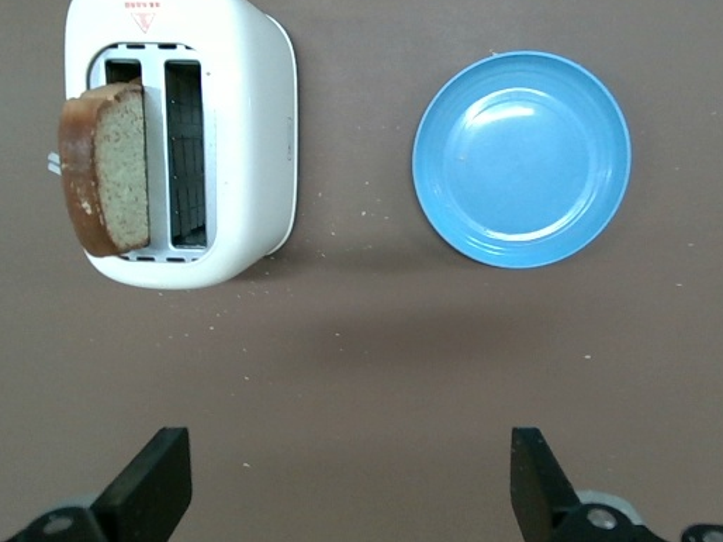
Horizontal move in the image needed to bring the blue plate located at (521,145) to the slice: left.
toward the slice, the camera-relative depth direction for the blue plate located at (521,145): closer
